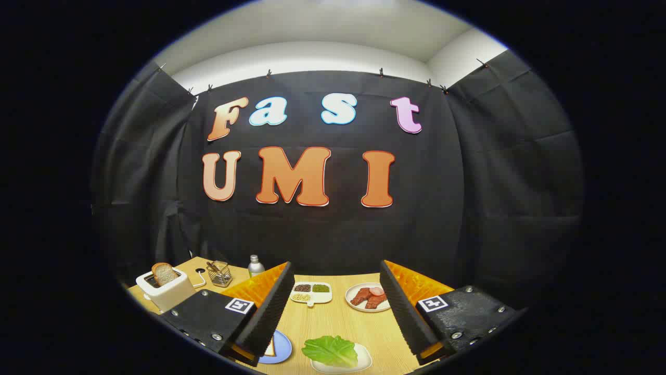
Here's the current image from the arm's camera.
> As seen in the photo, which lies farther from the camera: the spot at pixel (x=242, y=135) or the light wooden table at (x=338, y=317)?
The spot at pixel (x=242, y=135).
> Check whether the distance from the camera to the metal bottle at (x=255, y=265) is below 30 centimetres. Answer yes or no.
No.
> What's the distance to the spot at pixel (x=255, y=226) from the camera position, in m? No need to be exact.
Around 0.77 metres.
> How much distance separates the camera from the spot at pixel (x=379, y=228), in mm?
Around 781 millimetres.
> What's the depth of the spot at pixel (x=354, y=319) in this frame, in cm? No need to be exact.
Around 39 centimetres.
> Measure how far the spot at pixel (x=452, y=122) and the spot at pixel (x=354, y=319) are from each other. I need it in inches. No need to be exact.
Around 47 inches.
